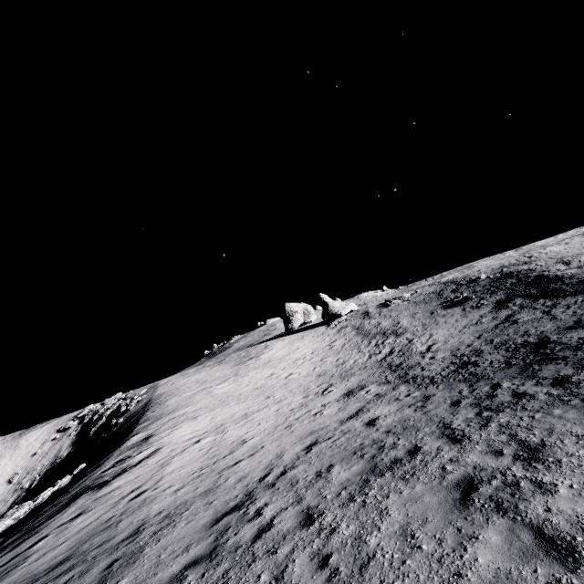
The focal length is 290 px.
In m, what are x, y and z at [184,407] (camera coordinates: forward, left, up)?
(28.69, 10.53, -11.34)

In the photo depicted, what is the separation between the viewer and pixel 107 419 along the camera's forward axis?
44.6 m

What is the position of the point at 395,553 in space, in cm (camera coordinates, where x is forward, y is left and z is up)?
(428, -152, -383)

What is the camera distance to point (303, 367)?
34.8m

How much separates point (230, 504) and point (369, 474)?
403cm

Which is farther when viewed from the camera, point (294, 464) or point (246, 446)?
point (246, 446)

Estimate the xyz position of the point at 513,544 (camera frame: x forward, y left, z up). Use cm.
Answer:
(373, -283, -323)

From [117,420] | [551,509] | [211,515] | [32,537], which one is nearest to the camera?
[551,509]

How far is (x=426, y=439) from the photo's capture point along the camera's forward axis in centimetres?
802

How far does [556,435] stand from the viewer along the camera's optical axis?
5949 millimetres

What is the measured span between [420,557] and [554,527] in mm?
1750

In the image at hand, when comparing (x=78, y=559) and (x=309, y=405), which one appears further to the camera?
(x=309, y=405)

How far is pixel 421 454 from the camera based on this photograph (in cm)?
718

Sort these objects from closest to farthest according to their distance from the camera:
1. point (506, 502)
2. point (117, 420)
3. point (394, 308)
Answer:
point (506, 502), point (117, 420), point (394, 308)

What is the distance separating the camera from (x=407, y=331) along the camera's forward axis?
34562mm

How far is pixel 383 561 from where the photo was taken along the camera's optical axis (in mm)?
4203

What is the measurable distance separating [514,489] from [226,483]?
27.8 feet

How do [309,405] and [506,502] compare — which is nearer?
[506,502]

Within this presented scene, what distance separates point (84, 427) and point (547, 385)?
60.4 meters

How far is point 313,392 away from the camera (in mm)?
23422

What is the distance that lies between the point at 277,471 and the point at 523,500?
6.95 meters

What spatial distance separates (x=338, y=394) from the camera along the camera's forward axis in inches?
797

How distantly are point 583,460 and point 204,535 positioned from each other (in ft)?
25.5
